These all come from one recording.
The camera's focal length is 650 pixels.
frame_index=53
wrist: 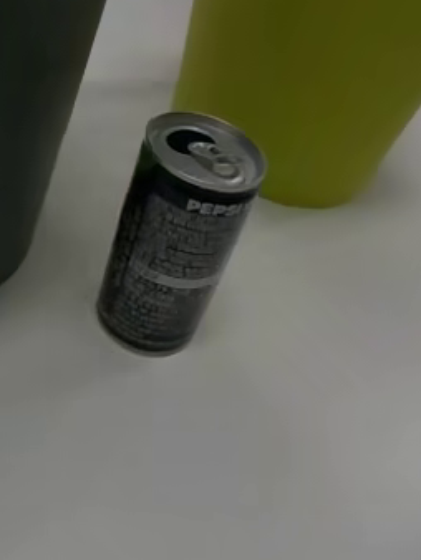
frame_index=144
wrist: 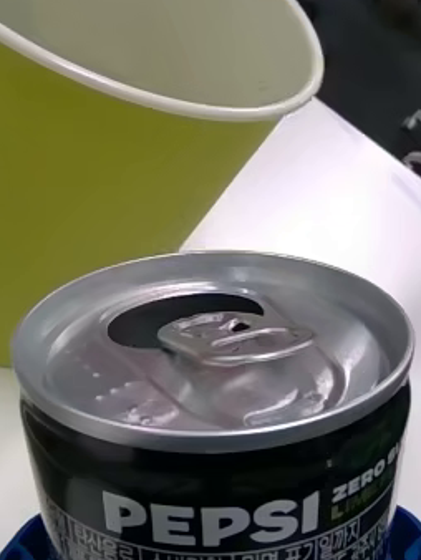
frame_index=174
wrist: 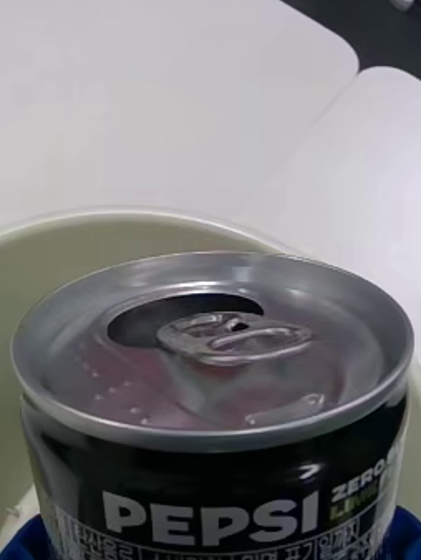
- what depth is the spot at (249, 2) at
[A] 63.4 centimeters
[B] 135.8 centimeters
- A
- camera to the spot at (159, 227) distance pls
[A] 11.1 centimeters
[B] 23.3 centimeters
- B
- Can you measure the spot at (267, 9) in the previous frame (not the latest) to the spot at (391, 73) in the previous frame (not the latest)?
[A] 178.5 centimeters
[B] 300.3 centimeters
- B
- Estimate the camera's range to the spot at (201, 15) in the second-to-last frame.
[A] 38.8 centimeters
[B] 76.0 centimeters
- A
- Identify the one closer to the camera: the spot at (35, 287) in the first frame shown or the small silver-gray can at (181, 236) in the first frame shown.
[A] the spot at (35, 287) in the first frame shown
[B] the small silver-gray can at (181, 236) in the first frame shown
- B
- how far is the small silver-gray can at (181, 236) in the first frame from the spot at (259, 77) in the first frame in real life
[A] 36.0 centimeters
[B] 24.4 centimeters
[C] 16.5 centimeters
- C
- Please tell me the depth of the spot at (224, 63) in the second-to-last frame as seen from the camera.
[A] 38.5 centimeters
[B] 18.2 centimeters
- A
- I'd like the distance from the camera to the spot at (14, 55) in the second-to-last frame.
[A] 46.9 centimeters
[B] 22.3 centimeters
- B
